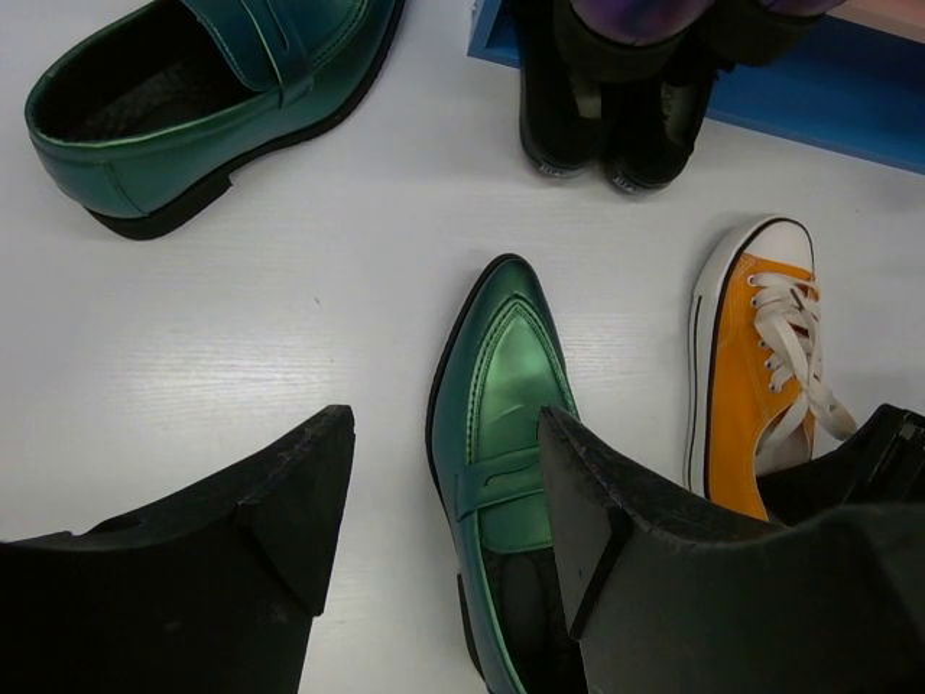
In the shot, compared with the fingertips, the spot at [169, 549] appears lower.
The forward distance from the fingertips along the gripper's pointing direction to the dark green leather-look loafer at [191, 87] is 11.1 in.
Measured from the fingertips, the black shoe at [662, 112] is 13.2 in away.
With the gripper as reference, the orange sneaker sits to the right.
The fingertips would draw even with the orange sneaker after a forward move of 5.7 in.
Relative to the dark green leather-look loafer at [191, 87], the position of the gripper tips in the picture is lower.
